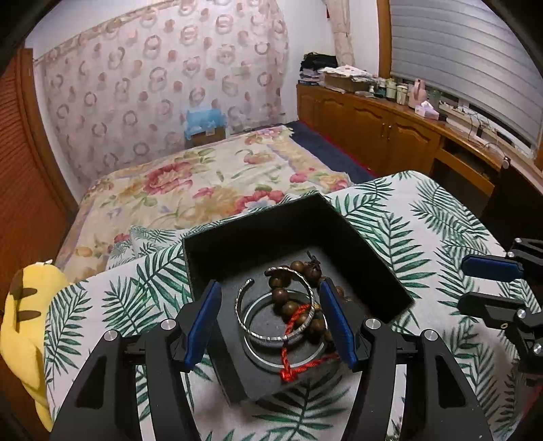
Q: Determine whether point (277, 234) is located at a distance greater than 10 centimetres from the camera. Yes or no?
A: Yes.
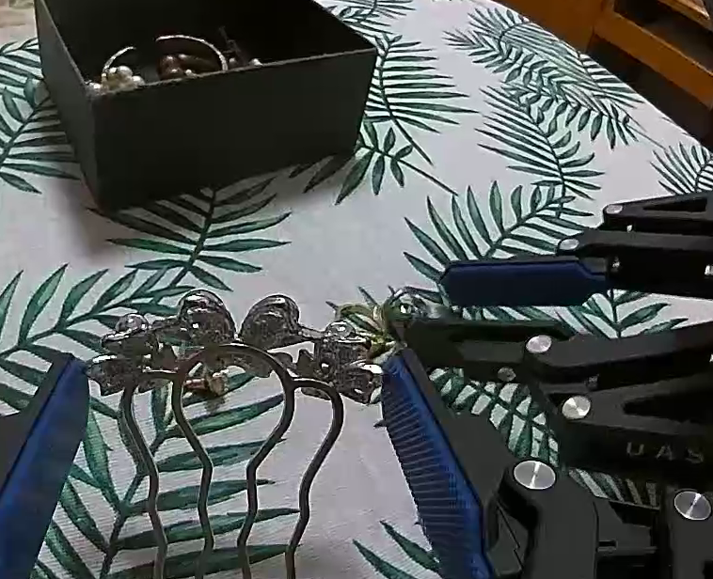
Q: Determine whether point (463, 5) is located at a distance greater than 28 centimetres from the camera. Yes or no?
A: Yes.
